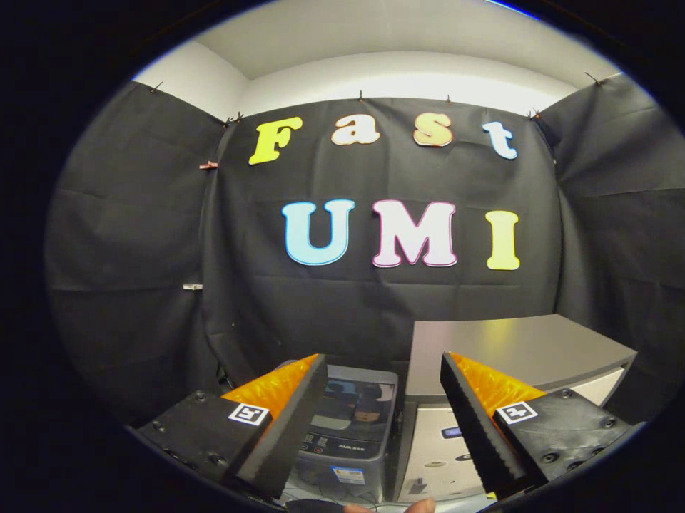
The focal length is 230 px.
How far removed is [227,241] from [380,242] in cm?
73.8

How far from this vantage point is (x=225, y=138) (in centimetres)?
112.4

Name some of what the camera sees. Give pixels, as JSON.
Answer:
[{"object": "small washing machine", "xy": [349, 427]}, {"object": "grey cabinet", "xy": [523, 349]}]

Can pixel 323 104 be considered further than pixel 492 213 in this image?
Yes

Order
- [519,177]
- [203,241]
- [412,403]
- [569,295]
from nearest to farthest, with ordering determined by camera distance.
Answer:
[412,403]
[569,295]
[519,177]
[203,241]

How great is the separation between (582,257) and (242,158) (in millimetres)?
1776

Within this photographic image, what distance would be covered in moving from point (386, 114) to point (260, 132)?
0.693 m

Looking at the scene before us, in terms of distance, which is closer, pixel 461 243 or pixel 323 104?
pixel 461 243

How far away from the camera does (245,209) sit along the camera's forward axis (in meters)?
1.050

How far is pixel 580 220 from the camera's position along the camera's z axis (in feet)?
2.020

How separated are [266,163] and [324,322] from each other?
91.1 centimetres

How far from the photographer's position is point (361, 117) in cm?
98.8

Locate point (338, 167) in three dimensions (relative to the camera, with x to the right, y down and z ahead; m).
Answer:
(-0.033, -0.460, 0.986)

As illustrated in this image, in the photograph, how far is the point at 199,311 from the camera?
99.4cm

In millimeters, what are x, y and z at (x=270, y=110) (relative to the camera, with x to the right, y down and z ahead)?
(-486, -994, 1095)

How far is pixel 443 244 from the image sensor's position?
89.2 centimetres

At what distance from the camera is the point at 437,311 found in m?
0.869

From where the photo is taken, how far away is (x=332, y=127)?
3.312 ft
